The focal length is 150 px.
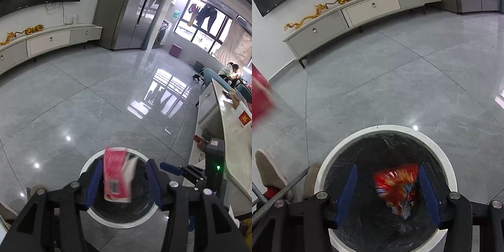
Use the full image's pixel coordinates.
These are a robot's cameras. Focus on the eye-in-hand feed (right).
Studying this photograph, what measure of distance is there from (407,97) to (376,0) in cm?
123.4

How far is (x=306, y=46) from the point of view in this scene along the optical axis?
1.22 meters

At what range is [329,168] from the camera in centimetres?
27.5

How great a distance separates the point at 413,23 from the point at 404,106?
1.13m

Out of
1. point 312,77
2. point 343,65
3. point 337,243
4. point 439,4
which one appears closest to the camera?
point 337,243

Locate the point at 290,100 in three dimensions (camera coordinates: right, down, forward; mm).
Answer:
(-719, -211, 1062)

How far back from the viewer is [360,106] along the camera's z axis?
721 mm

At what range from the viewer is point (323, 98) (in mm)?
886

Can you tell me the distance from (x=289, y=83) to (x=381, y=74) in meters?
1.05

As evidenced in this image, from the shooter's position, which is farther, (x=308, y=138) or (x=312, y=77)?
(x=312, y=77)

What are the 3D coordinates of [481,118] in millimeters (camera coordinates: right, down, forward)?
(403, -32, 480)

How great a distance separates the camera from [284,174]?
0.65 m

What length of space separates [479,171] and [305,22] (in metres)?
1.83

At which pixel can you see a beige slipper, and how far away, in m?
(269, 172), 0.516 m

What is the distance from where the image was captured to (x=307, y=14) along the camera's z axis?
116.3 centimetres

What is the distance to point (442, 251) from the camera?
11.50 inches

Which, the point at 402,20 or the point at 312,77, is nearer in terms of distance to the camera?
the point at 312,77

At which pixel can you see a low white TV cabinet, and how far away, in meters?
(365,12), 1.181 meters

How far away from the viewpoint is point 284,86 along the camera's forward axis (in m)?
1.32
